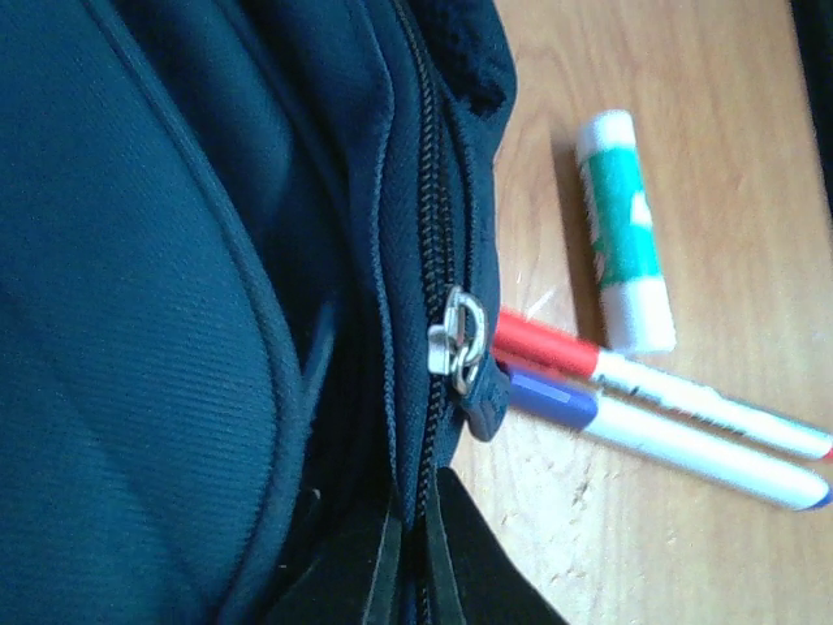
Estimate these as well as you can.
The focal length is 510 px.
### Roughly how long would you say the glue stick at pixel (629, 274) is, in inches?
That's around 3.3 inches.

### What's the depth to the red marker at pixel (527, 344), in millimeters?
156 millimeters.

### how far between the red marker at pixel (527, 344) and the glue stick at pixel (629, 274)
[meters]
Estimated: 0.041 meters.

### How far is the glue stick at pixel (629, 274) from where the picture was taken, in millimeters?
The glue stick at pixel (629, 274) sits about 162 millimeters away.

